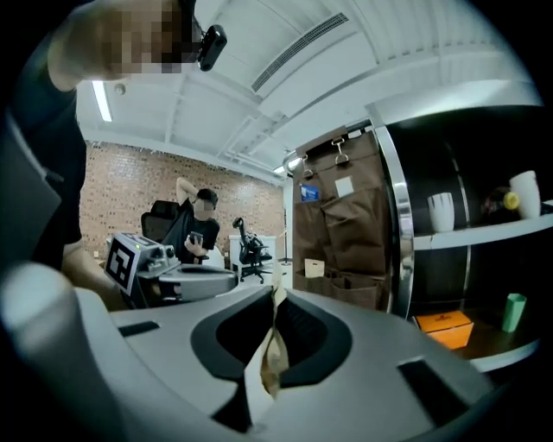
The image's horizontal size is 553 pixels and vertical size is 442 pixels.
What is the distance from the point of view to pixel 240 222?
2165mm

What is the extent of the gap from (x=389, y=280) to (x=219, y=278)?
0.303m

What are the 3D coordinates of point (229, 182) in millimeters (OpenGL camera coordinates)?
(-1092, 862, -2864)

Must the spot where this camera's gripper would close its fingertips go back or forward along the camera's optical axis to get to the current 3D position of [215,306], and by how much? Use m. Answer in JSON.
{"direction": "back", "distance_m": 0.043}

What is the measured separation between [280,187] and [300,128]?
1944 mm

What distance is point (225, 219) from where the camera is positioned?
8.975 ft

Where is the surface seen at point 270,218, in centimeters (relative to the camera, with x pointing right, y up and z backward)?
(-18.0, 2.5, -352.0)

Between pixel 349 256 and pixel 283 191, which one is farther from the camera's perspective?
pixel 283 191

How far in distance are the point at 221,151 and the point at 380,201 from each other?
3.010 meters

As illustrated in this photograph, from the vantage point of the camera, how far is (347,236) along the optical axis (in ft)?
0.793

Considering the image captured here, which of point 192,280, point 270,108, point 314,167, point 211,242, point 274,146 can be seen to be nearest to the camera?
point 192,280

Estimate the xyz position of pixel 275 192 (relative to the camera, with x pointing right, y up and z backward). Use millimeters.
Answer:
(-42, 776, -3715)

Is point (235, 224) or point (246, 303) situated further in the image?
point (235, 224)

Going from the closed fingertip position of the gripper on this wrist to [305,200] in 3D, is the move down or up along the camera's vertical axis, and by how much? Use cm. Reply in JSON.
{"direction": "up", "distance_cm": 10.2}

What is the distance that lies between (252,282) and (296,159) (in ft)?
6.774

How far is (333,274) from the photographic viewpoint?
30.0 centimetres

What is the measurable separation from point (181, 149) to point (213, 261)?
7.700ft

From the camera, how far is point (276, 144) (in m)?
2.492

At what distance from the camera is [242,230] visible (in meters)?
2.114

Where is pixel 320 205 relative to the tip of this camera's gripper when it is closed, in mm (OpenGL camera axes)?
(102, 83, -165)

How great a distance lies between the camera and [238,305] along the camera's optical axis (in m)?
0.071

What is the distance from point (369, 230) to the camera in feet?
0.681

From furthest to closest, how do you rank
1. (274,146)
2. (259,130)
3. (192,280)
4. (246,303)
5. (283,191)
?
(283,191), (274,146), (259,130), (192,280), (246,303)

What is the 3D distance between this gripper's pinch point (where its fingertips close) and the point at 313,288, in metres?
0.259

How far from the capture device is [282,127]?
1978 millimetres

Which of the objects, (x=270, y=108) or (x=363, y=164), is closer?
(x=363, y=164)

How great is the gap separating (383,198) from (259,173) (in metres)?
3.383
